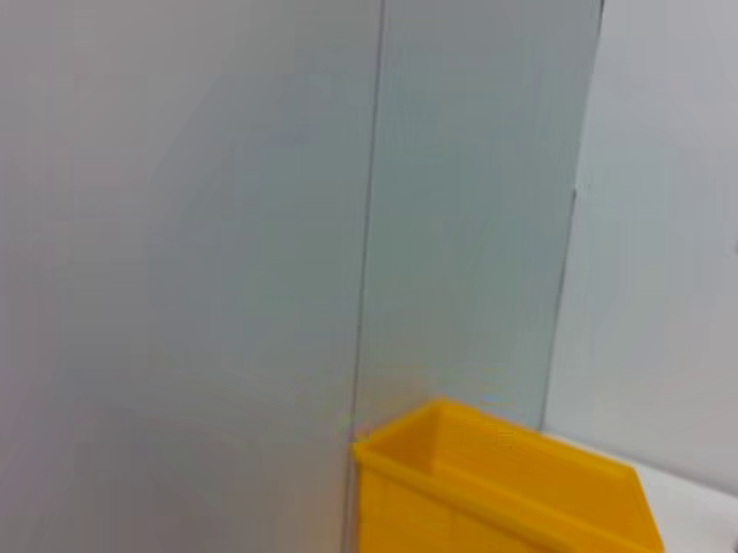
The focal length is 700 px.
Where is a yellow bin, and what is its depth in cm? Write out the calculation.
Position in the image: (439, 501)
Opposite edges: (360, 476), (637, 476)
Size in the image = 637 - 360 = 277 px
True size ≈ 22.4 cm
Depth = focal length · true size / size in the image = 700 · 22.4 / 277 = 56.6 cm
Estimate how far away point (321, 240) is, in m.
0.497
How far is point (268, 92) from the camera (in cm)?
43.0
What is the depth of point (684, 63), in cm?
75.9
